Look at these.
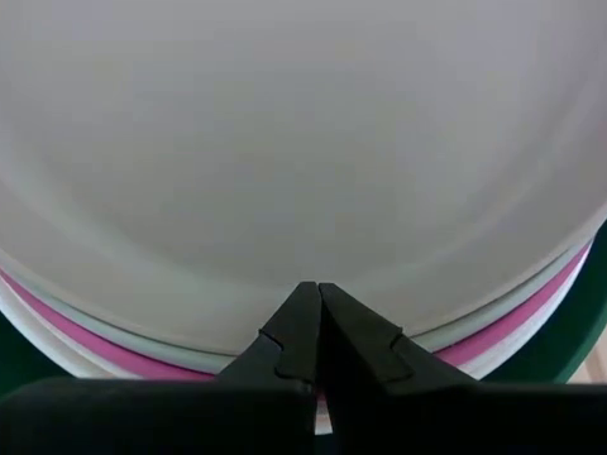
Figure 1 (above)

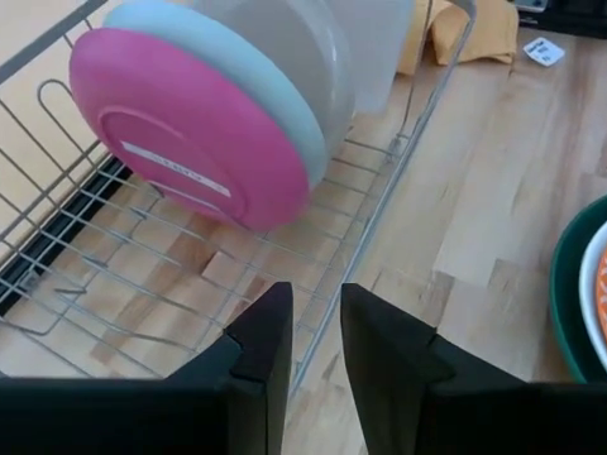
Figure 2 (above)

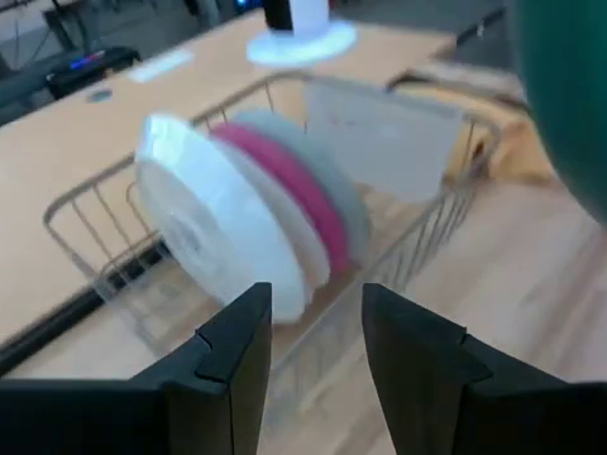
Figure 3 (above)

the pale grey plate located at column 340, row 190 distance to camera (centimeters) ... 36.8
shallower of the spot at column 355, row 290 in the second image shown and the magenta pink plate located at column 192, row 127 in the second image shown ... spot at column 355, row 290 in the second image shown
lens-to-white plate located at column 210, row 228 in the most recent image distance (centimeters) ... 32.3
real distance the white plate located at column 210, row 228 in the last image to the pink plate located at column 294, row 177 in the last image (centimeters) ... 8.2
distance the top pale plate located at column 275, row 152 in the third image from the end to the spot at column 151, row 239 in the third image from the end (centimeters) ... 4.5
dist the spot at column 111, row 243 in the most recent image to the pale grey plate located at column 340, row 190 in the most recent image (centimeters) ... 38.1
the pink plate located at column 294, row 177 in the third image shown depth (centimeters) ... 34.8
